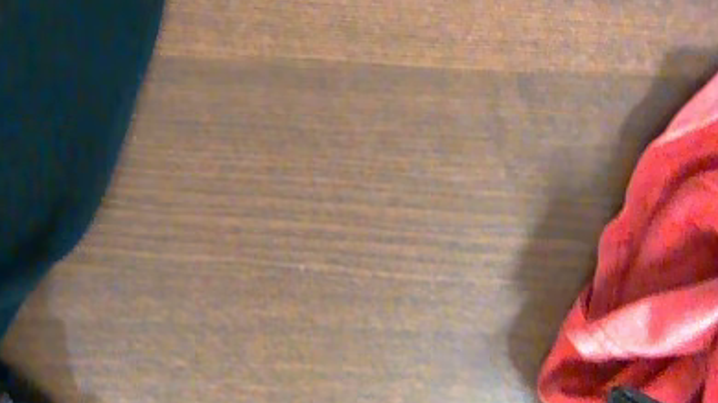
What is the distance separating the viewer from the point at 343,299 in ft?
0.951

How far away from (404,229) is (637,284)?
0.110 meters

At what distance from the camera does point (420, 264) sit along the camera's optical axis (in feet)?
0.963

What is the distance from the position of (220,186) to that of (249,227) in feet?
0.079

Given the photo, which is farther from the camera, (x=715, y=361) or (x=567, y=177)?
(x=567, y=177)

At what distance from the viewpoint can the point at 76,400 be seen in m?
0.276

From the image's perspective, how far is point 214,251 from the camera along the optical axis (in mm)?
283

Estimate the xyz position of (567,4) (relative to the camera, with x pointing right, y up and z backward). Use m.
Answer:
(0.101, 0.096, -0.301)

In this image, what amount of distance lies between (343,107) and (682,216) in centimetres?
16.1

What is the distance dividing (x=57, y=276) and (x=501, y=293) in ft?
0.706

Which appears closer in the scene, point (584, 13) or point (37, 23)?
point (37, 23)

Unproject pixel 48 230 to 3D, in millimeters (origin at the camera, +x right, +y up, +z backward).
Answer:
(-143, -14, -264)

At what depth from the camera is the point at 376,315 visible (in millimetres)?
291

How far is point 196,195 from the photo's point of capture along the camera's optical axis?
0.927 ft

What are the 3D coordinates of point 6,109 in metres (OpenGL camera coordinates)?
(-0.163, 0.042, -0.263)

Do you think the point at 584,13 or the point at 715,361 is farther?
the point at 584,13

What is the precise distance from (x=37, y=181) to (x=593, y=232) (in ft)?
0.877

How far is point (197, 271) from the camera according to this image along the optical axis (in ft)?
0.927

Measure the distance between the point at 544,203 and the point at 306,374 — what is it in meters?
0.143

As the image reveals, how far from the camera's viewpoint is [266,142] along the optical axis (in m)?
0.286

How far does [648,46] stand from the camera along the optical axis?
30.5 cm
